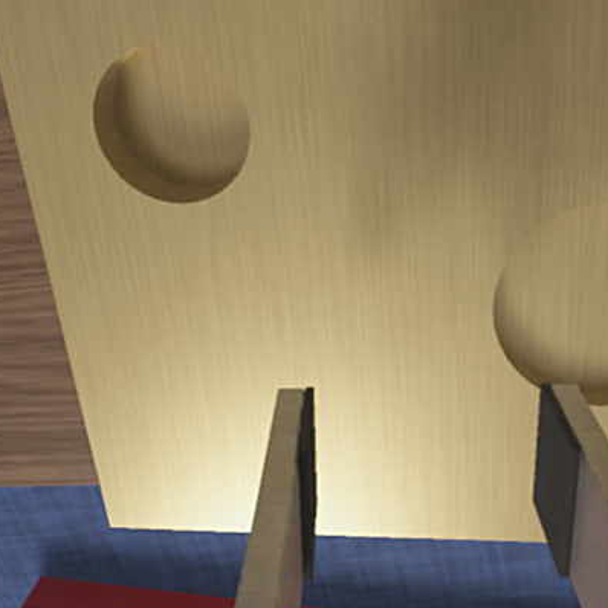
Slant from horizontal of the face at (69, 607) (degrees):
89
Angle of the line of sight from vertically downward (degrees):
28
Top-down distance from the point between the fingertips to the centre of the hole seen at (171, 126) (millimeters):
62
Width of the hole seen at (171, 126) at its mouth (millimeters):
30
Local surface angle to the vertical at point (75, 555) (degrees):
90
